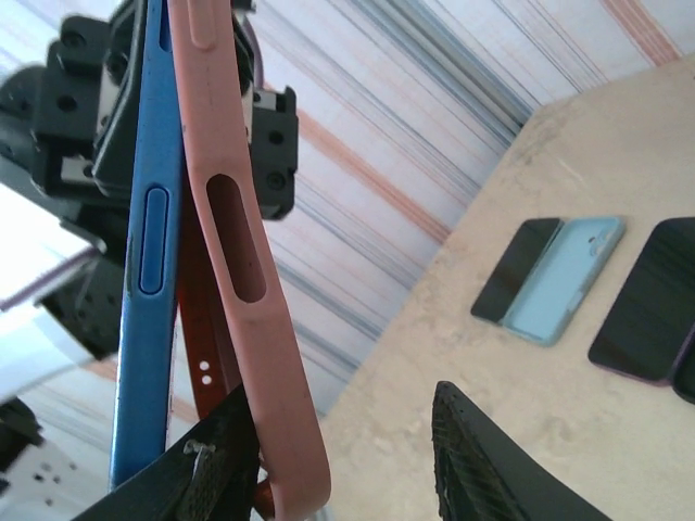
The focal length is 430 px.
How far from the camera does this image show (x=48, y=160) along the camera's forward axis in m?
0.162

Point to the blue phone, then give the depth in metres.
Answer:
(147, 240), 0.076 metres

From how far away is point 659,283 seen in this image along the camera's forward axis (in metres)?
0.345

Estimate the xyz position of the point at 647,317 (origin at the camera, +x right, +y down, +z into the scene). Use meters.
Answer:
(0.241, 0.047, 0.337)

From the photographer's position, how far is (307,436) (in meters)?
0.073

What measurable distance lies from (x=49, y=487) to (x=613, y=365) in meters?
0.500

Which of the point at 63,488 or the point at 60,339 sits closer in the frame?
the point at 60,339

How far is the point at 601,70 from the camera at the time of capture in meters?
0.600

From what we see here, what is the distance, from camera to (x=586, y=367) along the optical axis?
365 millimetres

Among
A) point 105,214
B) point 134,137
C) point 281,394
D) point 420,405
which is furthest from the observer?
point 420,405

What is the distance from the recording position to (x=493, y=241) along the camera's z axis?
0.613m

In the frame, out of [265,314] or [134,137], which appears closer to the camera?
[265,314]

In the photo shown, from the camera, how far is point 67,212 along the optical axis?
24.0 centimetres

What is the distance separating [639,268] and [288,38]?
2.025 ft

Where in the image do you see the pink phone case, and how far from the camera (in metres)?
(244, 272), 0.073 metres

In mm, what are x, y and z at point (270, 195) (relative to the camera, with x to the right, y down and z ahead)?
(-32, -27, 187)

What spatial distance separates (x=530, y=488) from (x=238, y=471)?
0.164 feet

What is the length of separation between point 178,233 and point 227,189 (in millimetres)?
14

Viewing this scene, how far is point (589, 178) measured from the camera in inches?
20.35
